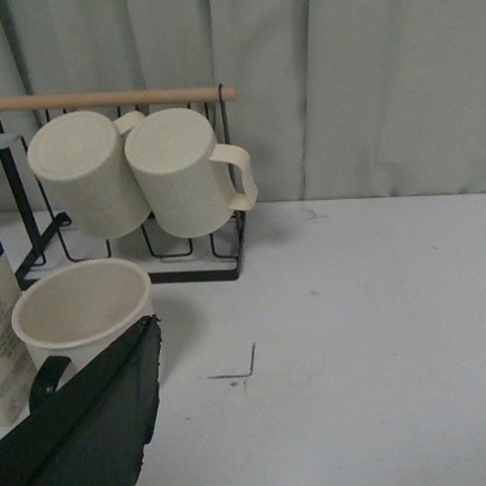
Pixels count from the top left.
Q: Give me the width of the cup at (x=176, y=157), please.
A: 3.4 inches
